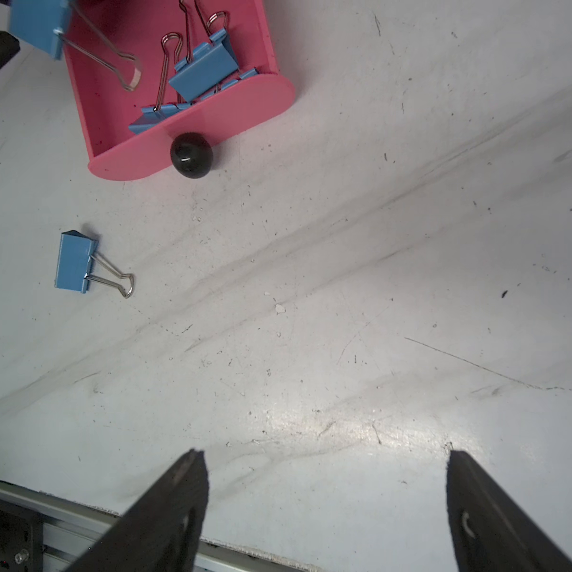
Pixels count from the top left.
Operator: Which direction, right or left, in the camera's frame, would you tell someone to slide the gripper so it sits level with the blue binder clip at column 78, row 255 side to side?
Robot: left
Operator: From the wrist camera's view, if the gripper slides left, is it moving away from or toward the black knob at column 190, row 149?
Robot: toward
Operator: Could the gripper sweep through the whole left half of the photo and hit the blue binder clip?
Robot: yes
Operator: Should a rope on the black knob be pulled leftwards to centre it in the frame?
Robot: no
